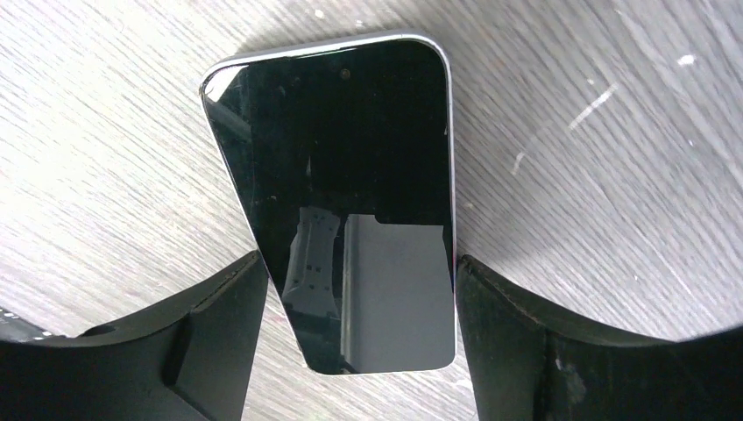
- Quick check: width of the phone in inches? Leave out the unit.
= 2.8
